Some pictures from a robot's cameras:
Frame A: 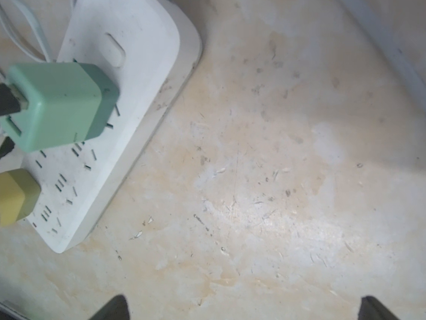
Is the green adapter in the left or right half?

Left.

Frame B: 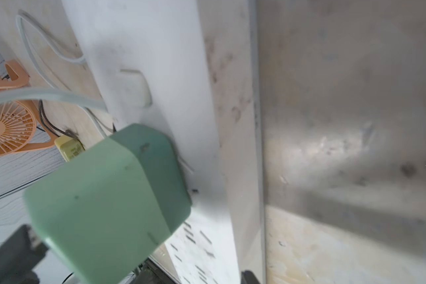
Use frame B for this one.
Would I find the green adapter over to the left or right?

Left.

